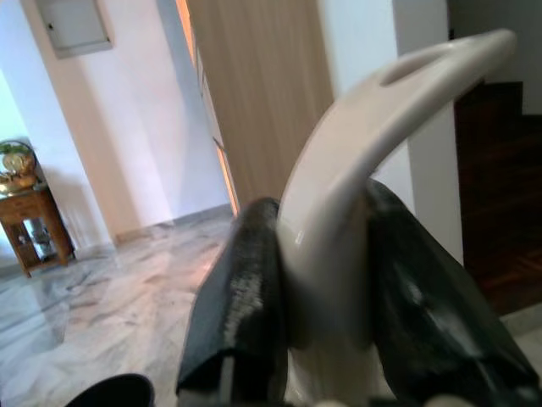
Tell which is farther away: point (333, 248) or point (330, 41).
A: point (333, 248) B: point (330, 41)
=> B
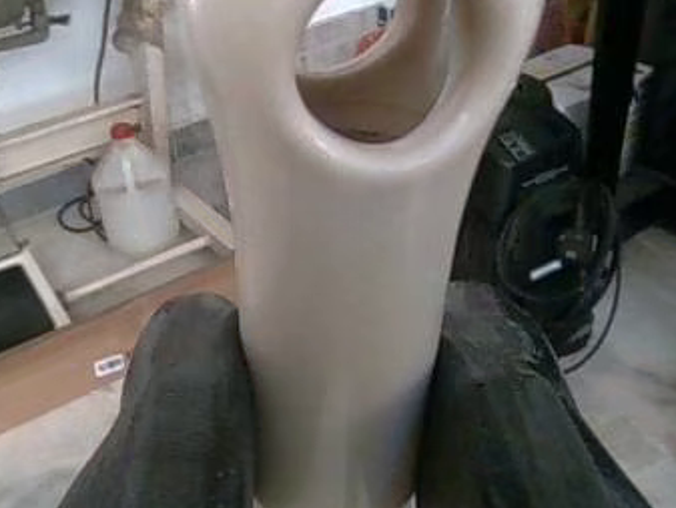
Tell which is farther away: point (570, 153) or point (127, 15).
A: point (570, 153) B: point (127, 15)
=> B
